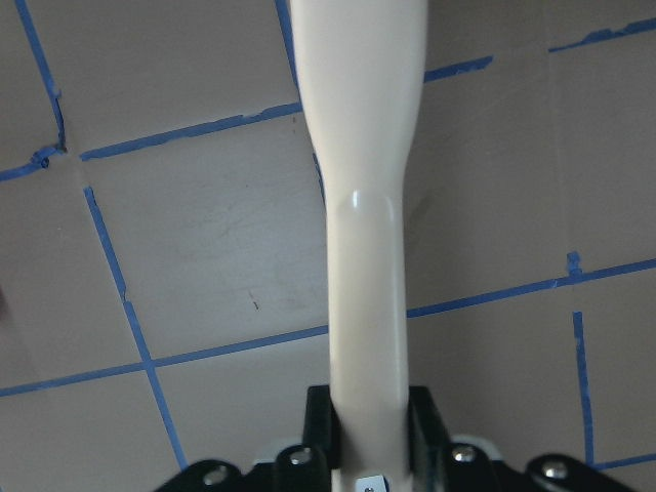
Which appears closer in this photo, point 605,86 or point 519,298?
point 605,86

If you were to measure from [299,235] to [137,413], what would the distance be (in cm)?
29.6

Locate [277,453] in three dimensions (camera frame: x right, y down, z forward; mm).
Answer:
(-15, 51, 119)

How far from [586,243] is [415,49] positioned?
442mm

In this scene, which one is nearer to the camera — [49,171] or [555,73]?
[555,73]

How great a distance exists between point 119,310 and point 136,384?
95 mm

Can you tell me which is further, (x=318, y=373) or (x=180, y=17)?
(x=318, y=373)

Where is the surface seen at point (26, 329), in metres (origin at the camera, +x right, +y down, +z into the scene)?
(-0.351, 0.094, 0.541)

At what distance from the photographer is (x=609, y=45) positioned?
45.1cm

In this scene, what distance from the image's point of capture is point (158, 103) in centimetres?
47.1

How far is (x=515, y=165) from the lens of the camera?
485mm

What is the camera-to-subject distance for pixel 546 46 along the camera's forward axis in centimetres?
45.3

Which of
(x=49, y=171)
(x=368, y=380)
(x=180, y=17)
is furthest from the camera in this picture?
(x=49, y=171)

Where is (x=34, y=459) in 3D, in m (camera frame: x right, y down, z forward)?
(-0.374, 0.264, 0.590)

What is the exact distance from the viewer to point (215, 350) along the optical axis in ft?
1.79

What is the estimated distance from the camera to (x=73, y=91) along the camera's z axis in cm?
46.8

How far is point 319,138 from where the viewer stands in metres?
0.14

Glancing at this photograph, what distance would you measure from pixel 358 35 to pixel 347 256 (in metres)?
0.06

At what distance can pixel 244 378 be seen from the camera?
55.5 cm

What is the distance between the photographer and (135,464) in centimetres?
59.0

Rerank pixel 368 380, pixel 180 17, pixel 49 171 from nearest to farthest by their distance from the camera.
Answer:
1. pixel 368 380
2. pixel 180 17
3. pixel 49 171

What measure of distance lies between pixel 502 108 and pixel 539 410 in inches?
13.72

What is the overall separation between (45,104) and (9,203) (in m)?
0.11
